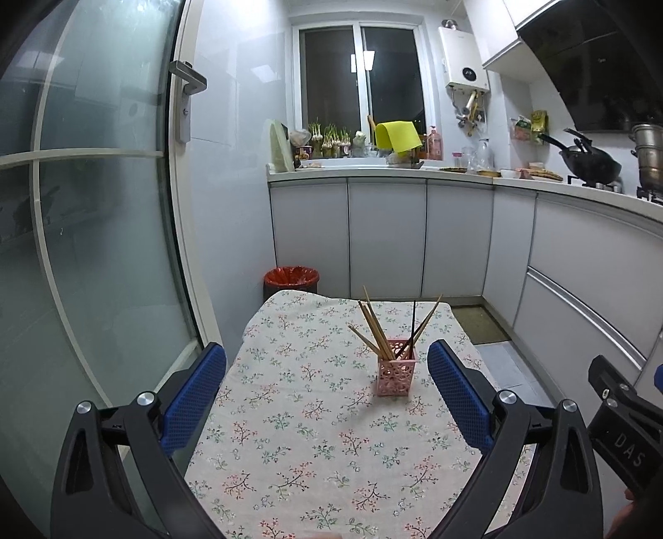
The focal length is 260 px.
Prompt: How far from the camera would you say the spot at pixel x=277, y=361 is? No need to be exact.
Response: The spot at pixel x=277, y=361 lies at roughly 59cm from the camera.

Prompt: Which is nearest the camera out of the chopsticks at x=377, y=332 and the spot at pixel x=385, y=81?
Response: Between the chopsticks at x=377, y=332 and the spot at pixel x=385, y=81, the one more in the foreground is the chopsticks at x=377, y=332.

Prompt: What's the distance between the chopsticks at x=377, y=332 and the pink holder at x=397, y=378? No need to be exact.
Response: A straight line from the chopsticks at x=377, y=332 to the pink holder at x=397, y=378 would be 12cm long.

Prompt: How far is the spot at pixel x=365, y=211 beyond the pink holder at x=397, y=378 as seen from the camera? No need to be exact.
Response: The distance from the camera to the spot at pixel x=365, y=211 exceeds that to the pink holder at x=397, y=378 by 77cm.

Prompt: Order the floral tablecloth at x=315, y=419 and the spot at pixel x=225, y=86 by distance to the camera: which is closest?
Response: Of the floral tablecloth at x=315, y=419 and the spot at pixel x=225, y=86, the one in front from the camera's view is the floral tablecloth at x=315, y=419.

